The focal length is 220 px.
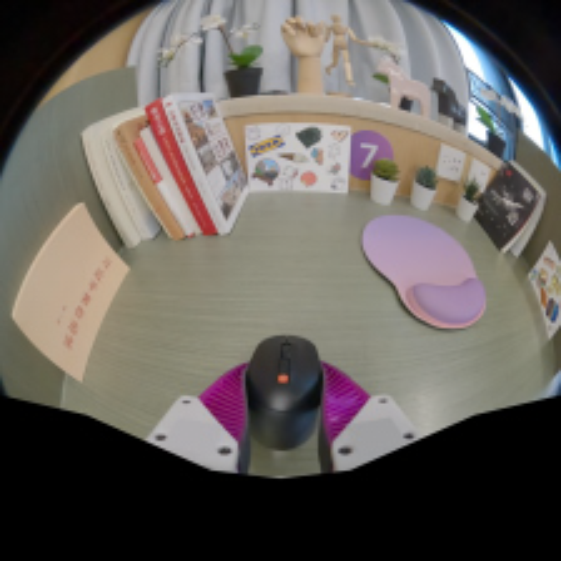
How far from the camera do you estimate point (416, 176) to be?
0.370 m

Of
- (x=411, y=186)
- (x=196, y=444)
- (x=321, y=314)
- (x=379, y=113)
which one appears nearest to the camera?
(x=196, y=444)

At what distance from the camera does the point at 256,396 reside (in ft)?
0.363

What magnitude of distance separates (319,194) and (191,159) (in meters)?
0.274

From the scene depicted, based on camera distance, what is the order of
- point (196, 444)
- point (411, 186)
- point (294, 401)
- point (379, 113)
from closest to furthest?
point (196, 444), point (294, 401), point (379, 113), point (411, 186)

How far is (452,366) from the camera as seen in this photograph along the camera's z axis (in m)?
0.180

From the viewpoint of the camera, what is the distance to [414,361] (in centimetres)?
19.4

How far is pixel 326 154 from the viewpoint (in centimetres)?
38.2

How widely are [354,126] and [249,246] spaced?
32.1 cm

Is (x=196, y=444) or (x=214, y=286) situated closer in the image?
(x=196, y=444)

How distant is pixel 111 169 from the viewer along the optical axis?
0.235 m

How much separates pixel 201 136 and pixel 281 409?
34.8 centimetres

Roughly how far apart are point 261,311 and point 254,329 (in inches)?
0.95

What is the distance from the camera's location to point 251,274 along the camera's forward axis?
0.288m

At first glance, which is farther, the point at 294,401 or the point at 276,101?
the point at 276,101

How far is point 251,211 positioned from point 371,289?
0.255 m

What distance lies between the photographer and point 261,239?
33.7 cm

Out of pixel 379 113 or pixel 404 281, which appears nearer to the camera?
pixel 404 281

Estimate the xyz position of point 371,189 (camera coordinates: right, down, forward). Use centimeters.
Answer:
(19.1, -19.1, 40.5)

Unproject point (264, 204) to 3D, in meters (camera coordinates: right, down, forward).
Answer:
(-0.033, -0.147, 0.409)

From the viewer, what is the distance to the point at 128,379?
18.7 centimetres

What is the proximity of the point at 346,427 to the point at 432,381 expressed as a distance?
0.175 meters

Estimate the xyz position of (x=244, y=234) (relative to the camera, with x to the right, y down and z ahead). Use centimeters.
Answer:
(-5.9, -7.4, 34.7)
